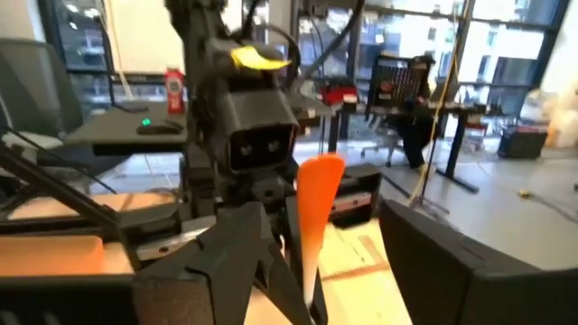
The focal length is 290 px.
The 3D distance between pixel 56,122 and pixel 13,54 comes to 0.43 m.
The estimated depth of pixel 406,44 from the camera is 3.51 m.
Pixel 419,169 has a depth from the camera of 3.26 m.
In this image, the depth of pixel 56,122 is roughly 1.88 m.
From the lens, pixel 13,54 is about 1.62 m away.
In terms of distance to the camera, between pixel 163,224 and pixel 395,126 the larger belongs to pixel 395,126.
